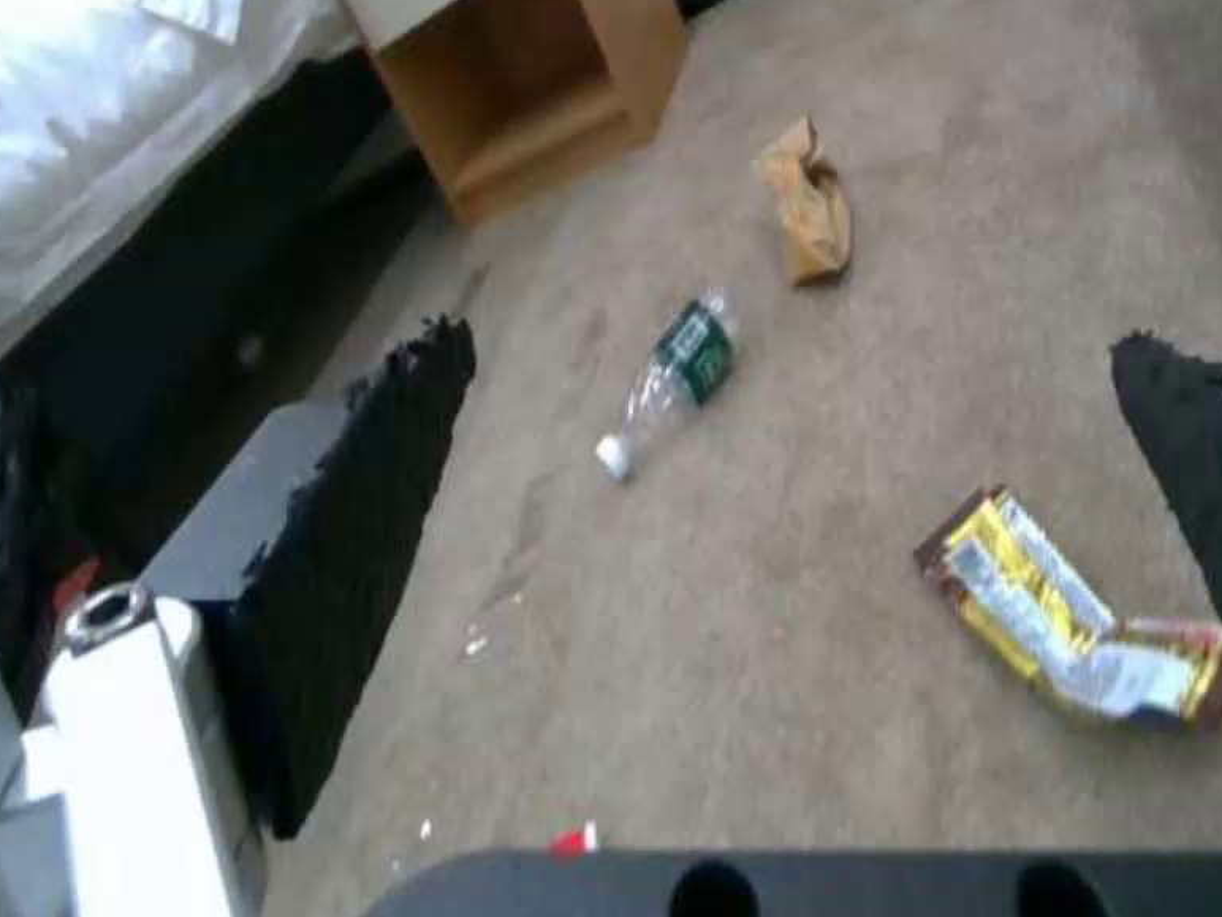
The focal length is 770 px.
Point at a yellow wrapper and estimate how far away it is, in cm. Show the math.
Pixel: (1058, 612)
Edges: (931, 533), (1220, 713)
Size in the image = √((1220 − 931)² + (713 − 533)²) = 340 px
True size ≈ 19.4 cm
Depth = focal length × true size / size in the image = 770 × 19.4 / 340 = 43.9 cm
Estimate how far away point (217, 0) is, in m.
1.010
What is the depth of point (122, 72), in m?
0.935
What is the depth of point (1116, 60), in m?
0.781
